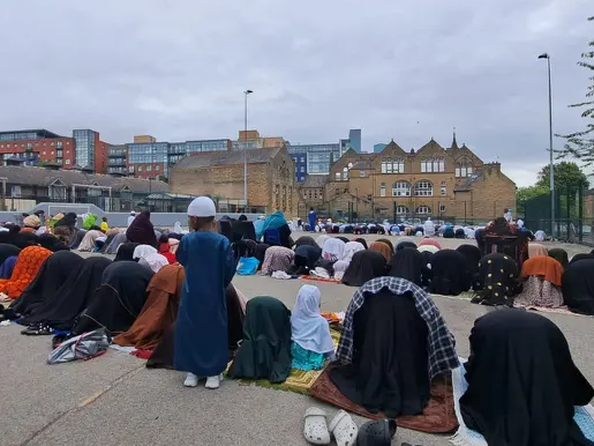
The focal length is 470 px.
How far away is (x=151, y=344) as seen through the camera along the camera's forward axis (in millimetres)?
5427

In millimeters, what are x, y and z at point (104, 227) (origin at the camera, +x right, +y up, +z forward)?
(-8741, -180, 20902)

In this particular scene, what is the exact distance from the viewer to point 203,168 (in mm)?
64572

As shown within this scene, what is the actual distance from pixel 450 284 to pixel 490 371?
6972mm

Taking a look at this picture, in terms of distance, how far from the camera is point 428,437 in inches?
140

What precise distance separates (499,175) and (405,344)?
191ft

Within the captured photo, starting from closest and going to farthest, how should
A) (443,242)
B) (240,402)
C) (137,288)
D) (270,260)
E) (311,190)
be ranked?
(240,402) → (137,288) → (270,260) → (443,242) → (311,190)

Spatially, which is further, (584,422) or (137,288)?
(137,288)

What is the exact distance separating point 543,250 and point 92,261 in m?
8.58

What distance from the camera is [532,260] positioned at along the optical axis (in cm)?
896

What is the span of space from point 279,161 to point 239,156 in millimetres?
5646

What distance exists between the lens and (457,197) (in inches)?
2345

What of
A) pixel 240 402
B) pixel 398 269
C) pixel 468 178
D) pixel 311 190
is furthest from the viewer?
pixel 311 190

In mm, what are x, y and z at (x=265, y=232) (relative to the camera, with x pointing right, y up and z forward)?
(-986, -305, 14642)

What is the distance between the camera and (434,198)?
2399 inches

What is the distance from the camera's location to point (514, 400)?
340 cm

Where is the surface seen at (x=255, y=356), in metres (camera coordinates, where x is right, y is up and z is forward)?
(-0.42, -1.34, 4.71)

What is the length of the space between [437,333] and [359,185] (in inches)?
2374

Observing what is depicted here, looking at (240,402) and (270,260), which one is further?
(270,260)

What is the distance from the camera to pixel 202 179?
212ft

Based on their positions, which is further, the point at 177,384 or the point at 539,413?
the point at 177,384

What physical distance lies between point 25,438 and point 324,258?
10.3m

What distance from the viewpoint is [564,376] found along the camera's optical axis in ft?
11.5
